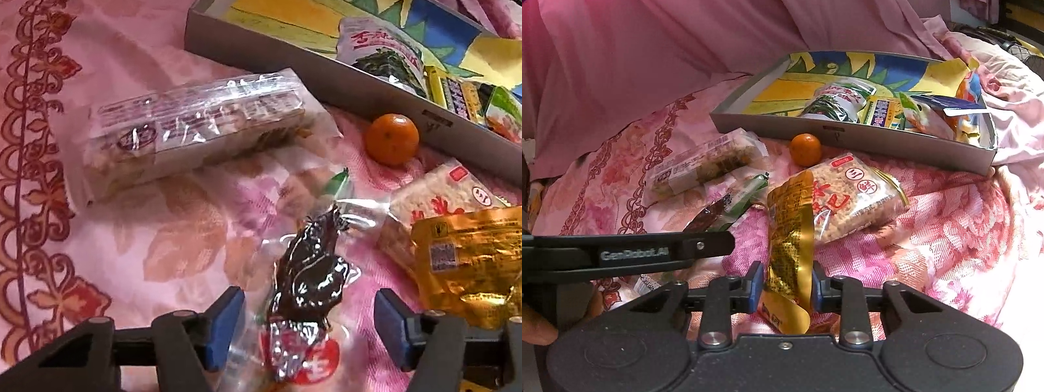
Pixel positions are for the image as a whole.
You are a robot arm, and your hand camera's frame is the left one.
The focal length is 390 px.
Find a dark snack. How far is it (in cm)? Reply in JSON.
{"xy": [308, 279], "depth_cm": 14.9}
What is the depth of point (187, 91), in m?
0.180
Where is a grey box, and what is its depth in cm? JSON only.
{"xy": [308, 60], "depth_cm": 23.8}
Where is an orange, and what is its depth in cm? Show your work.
Pixel: (392, 139)
Endpoints: (371, 123), (413, 157)
Size in pixels = sqrt((413 - 371)**2 + (157 - 123)**2) = 54 px
True size ~ 3.5 cm
Distance from the camera = focal length * true size / size in pixels = 390 * 3.5 / 54 = 25.3 cm
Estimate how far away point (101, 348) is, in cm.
7.5
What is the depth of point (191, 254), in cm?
16.7
